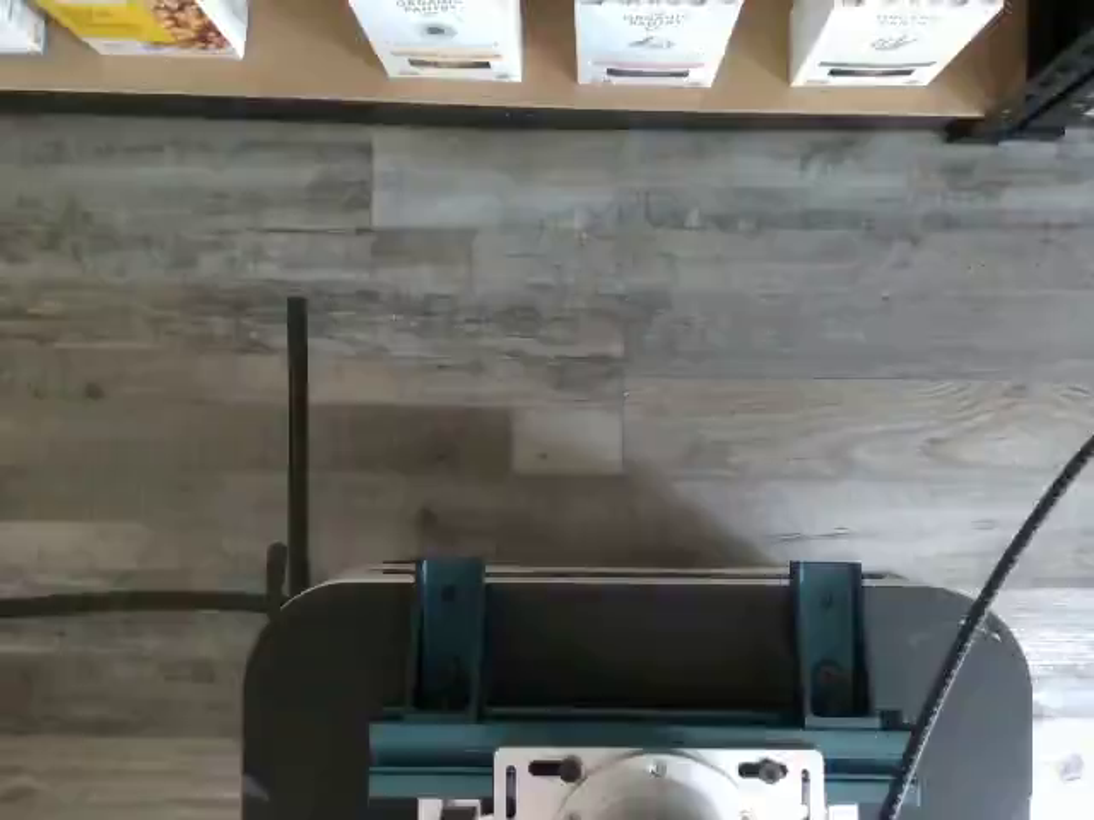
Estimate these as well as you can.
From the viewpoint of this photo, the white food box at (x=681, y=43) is 81.4cm away.
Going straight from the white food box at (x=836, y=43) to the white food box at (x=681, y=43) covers 12.1cm.
